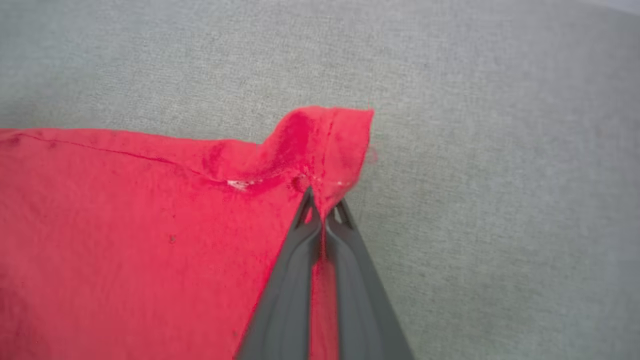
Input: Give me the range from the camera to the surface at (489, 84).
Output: Seen from the camera, the surface at (489, 84) lies at a depth of 7.3 in.
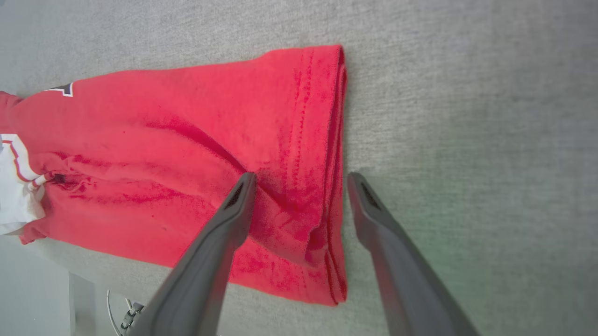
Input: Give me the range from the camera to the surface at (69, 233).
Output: Seen from the camera, the surface at (69, 233) lies at a depth of 9.1 in.
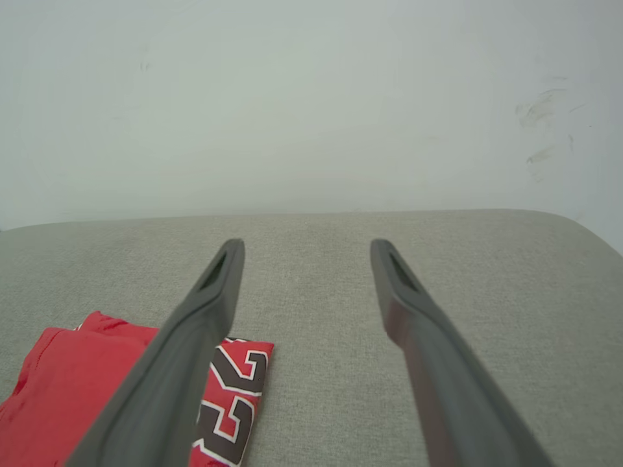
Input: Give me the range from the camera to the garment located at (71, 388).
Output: Seen from the camera, the garment located at (71, 388) lies at a depth of 9.9 in.
